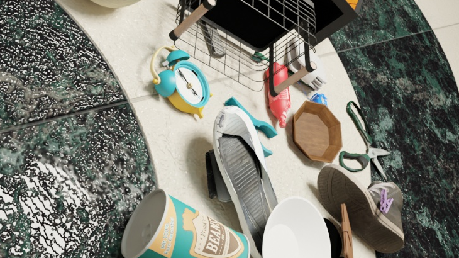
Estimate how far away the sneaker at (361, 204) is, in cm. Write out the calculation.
Edges: (323, 166), (400, 249)
Physical size across the view ≈ 22.3 cm
Size in pixels = sqrt((400 - 323)^2 + (249 - 166)^2) = 113 px
Focal length ≈ 580 px
Distance from the camera = focal length * physical size / size in pixels = 580 * 22.3 / 113 = 114.5 cm
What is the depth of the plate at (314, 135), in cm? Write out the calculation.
Edges: (317, 102), (317, 161)
Physical size across the view ≈ 11.8 cm
Size in pixels = 161 - 102 = 59 px
Distance from the camera = focal length * physical size / size in pixels = 580 * 11.8 / 59 = 116.0 cm
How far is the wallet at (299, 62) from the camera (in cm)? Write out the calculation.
Edges: (288, 46), (325, 83)
Physical size across the view ≈ 11.2 cm
Size in pixels = sqrt((325 - 288)^2 + (83 - 46)^2) = 52 px
Distance from the camera = focal length * physical size / size in pixels = 580 * 11.2 / 52 = 124.9 cm
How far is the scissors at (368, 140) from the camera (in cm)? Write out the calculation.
Edges: (353, 101), (354, 172)
Physical size across the view ≈ 16.0 cm
Size in pixels = sqrt((354 - 353)^2 + (172 - 101)^2) = 71 px
Distance from the camera = focal length * physical size / size in pixels = 580 * 16.0 / 71 = 130.7 cm
